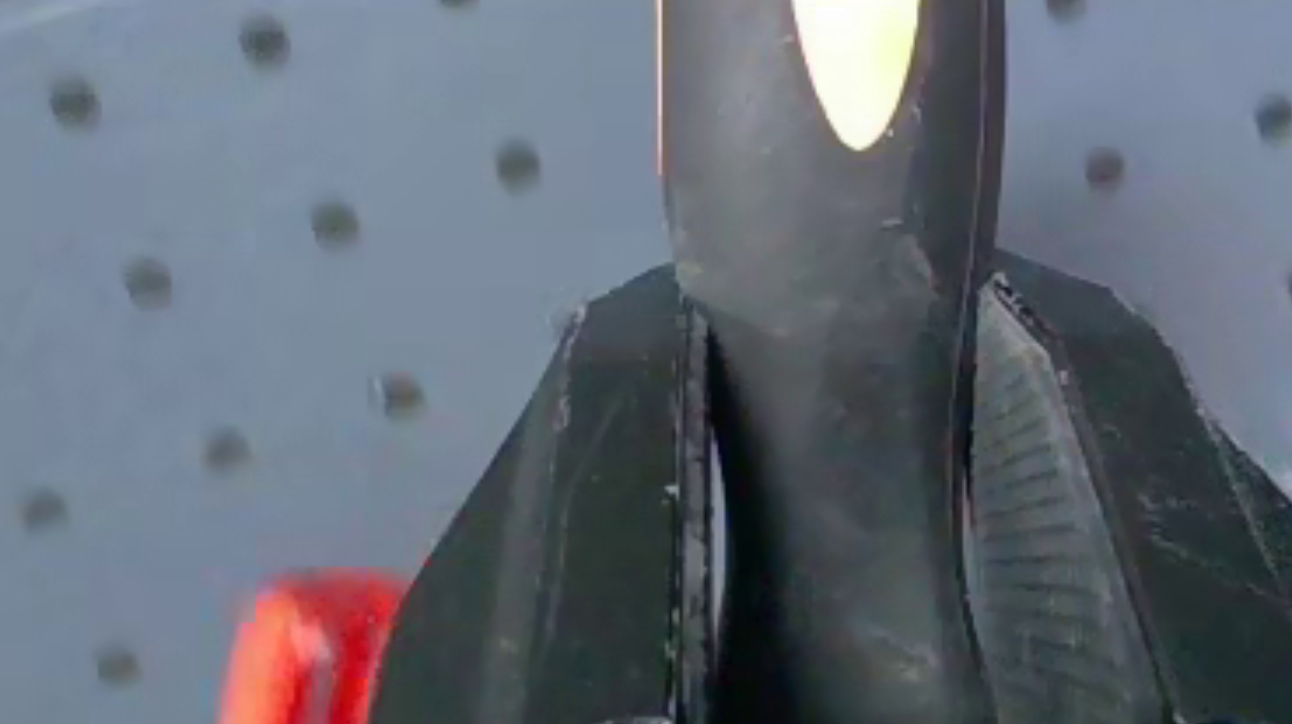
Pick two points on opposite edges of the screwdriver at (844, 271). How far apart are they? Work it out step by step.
True size ≈ 2.1 cm
Edge pixels: (678, 274), (990, 270)
Size in pixels = sqrt((990 - 678)^2 + (274 - 270)^2) = 312 px
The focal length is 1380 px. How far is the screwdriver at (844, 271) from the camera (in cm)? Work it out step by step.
Depth = focal length * true size / size in pixels = 1380 * 2.1 / 312 = 9.3 cm
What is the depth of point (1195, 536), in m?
0.07
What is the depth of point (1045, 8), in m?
0.20
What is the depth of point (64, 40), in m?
0.18
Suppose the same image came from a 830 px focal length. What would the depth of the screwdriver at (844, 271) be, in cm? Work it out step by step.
Depth = focal length * true size / size in pixels = 830 * 2.1 / 312 = 5.6 cm
